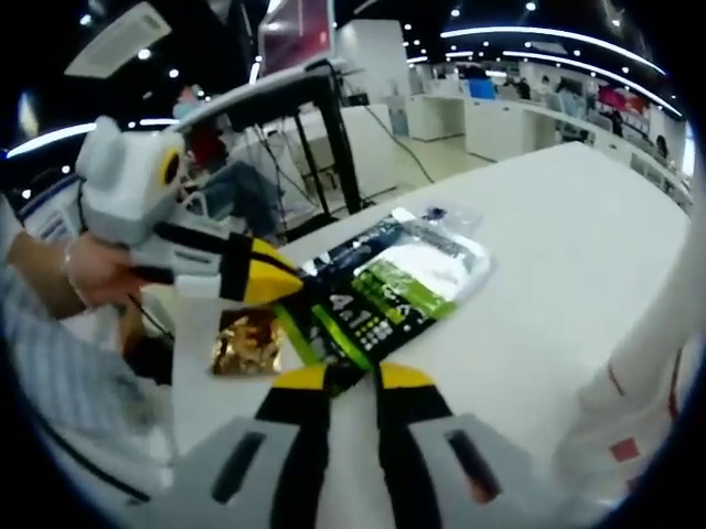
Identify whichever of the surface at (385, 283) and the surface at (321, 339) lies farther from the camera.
The surface at (385, 283).
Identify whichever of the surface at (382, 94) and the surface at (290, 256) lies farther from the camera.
The surface at (382, 94).
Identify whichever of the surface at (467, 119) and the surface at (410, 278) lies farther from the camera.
The surface at (467, 119).
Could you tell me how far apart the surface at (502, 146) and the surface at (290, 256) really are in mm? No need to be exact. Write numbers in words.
Two thousand five hundred fifty-six millimetres.
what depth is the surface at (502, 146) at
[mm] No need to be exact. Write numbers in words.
One thousand eight hundred six millimetres.
